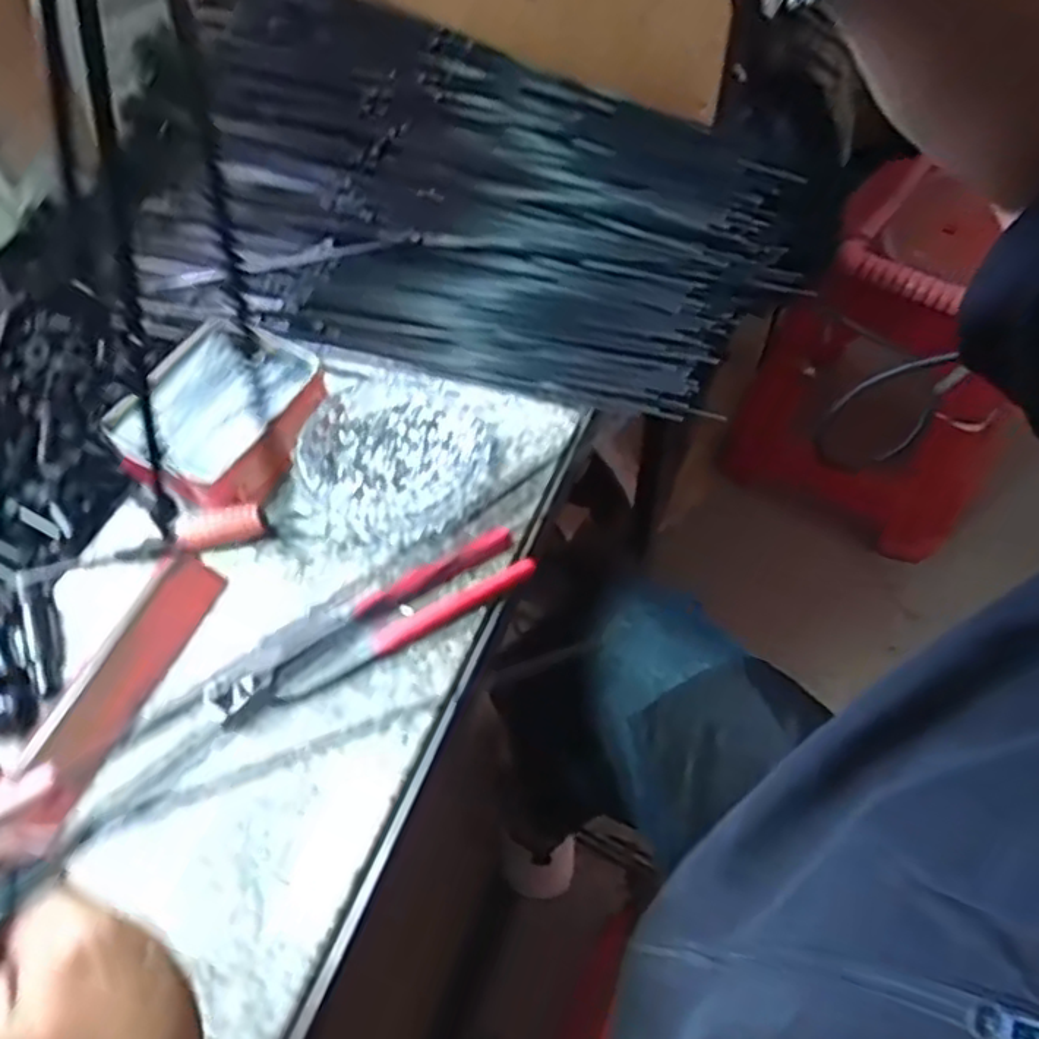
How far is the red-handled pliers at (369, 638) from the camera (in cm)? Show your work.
Edges: (221, 721), (532, 558)
Physical size across the view: about 20.4 cm
Size in pixels = sqrt((532 - 221)^2 + (721 - 558)^2) = 351 px
Focal length: about 850 px
Distance = focal length * physical size / size in pixels = 850 * 20.4 / 351 = 49.4 cm
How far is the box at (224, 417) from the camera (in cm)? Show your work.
Edges: (271, 333), (186, 501)
Physical size across the view: about 12.5 cm
Size in pixels = sqrt((271 - 186)^2 + (501 - 333)^2) = 188 px
Distance = focal length * physical size / size in pixels = 850 * 12.5 / 188 = 56.5 cm
